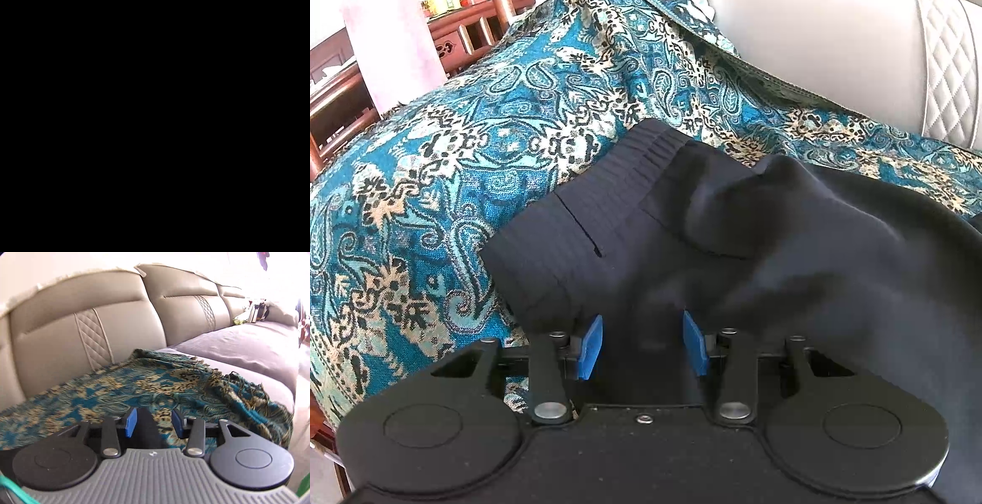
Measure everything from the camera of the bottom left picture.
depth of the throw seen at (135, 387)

The distance between the lens and the throw seen at (135, 387) is 29.5 cm.

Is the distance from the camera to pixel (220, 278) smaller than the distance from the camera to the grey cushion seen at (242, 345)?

nope

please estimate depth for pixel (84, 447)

Pixel (84, 447) appears at a camera distance of 5.5 cm.

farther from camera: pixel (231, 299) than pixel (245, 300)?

nope

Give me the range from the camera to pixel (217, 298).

From where the picture was taken, pixel (217, 298) is about 86.3 cm away.

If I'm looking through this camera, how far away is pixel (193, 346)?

From the viewpoint of this photo, pixel (193, 346) is 59.0 cm away.

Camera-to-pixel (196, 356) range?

From the lens, pixel (196, 356) is about 48.2 cm away.

